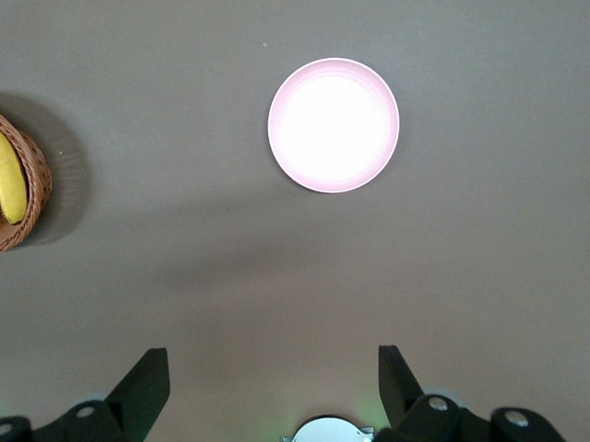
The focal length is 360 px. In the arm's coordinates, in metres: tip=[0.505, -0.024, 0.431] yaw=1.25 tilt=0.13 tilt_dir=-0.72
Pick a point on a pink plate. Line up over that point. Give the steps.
Pink plate: pixel (335, 115)
Where the gripper would land: (301, 196)
Error right in the image ≈ 0.053 m
Error up in the image ≈ 0.126 m
Image right, in the arm's axes = (cos(yaw), sin(yaw)) = (cos(1.25), sin(1.25)) = (0.315, 0.949)
Image up, in the arm's axes = (-sin(yaw), cos(yaw)) = (-0.949, 0.315)
Move = error right * image right + error up * image up = 0.053 * (0.315, 0.949) + 0.126 * (-0.949, 0.315) = (-0.103, 0.090) m
Target = tip + move = (0.505, -0.024) + (-0.103, 0.090) = (0.402, 0.066) m
Length of the move = sqrt((-0.103)^2 + 0.090^2) = 0.137 m
Lined up before moving (within 0.02 m)? 0.137 >= 0.02, so no
